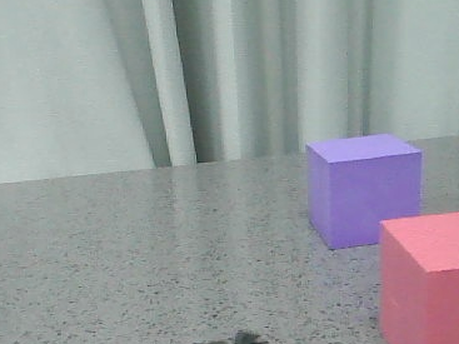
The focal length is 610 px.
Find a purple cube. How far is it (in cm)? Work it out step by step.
Position in the image: (365, 180)
Opposite edges: (310, 193), (421, 188)
Size in pixels = sqrt((421 - 310)**2 + (193 - 188)**2) = 111 px
Real size ~ 7.6 cm
Depth = focal length * real size / size in pixels = 610 * 7.6 / 111 = 41.8 cm
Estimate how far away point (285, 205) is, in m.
0.49
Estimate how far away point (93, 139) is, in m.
0.63
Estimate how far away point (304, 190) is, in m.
0.53
